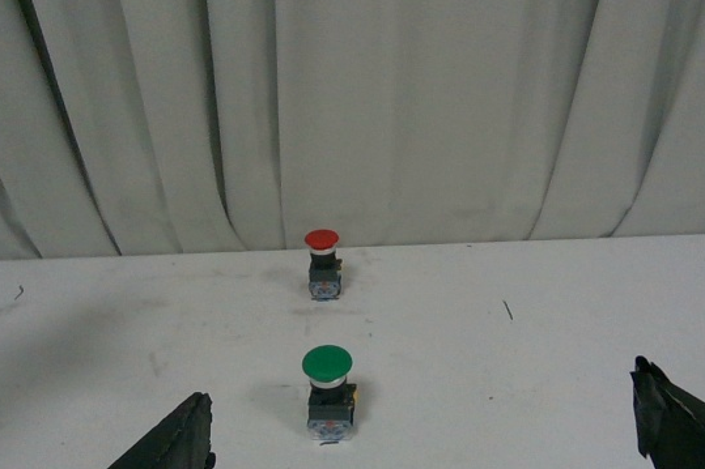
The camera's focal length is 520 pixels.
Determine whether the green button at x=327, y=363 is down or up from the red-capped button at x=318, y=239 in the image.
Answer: Down
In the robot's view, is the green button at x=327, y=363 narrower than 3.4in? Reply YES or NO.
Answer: YES
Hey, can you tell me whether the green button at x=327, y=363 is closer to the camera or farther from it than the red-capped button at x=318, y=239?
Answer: Closer
